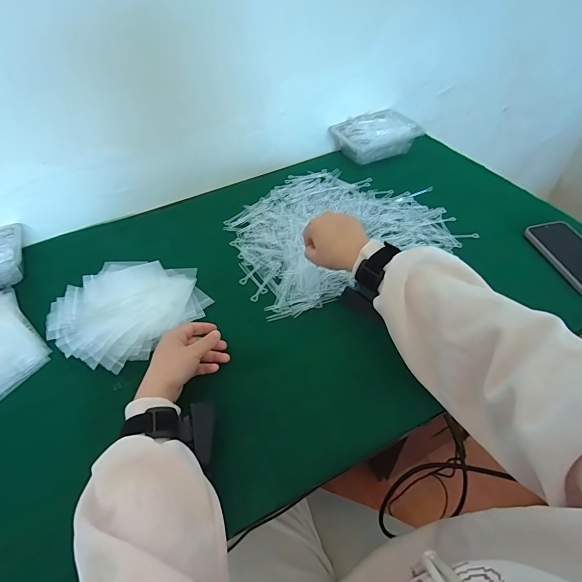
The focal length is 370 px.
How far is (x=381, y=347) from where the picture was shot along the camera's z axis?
20.22 inches

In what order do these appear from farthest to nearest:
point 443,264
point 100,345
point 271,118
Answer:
point 271,118, point 100,345, point 443,264

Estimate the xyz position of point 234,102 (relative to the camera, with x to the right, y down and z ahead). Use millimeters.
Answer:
(-115, -386, 750)

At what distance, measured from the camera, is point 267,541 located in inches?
18.70

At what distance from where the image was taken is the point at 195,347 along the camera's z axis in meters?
0.478

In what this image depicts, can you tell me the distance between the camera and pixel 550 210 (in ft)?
2.142

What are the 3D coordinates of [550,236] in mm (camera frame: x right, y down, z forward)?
(427, -90, 602)

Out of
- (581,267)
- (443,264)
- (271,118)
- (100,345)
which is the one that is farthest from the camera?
(271,118)

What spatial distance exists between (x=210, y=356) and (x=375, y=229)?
36.6 cm

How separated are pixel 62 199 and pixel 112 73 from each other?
0.259 meters

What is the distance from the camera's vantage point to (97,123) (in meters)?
0.716

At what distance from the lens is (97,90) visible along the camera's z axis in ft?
2.300

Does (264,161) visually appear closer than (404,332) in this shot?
No

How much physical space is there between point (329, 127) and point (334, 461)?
0.688 metres

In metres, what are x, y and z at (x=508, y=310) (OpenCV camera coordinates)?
(0.216, 0.020, 0.364)

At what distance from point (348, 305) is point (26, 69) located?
0.717 m

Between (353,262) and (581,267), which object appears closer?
(353,262)

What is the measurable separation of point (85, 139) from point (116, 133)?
59 mm

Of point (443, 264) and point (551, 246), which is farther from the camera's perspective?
point (551, 246)

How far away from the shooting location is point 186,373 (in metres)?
0.455

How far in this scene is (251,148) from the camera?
0.787 m

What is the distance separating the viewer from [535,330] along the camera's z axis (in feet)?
1.121

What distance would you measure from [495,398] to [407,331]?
113mm
